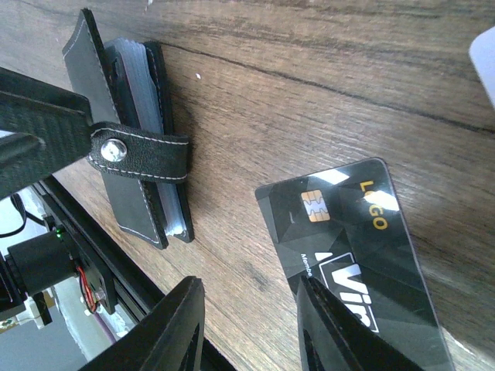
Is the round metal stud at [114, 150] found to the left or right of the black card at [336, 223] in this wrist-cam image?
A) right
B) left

B

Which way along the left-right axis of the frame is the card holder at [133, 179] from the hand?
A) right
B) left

B

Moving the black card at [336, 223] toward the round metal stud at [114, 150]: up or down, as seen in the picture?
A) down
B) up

B

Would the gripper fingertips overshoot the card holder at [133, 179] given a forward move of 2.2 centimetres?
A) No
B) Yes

A

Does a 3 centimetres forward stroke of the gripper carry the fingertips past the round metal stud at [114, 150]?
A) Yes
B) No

B

